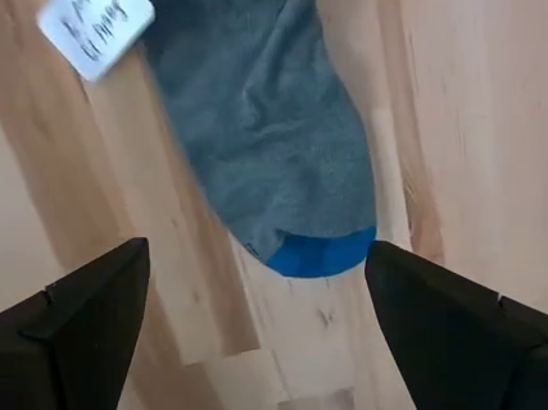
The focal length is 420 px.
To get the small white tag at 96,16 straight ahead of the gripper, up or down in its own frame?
Shift up.
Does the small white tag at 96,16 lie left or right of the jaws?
That's left.
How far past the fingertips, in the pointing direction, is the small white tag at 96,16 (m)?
0.089 meters along the approach axis.
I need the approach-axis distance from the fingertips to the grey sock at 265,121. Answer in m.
The grey sock at 265,121: 0.092 meters.
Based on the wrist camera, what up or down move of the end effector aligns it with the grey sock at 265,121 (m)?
You need 0.022 meters up.
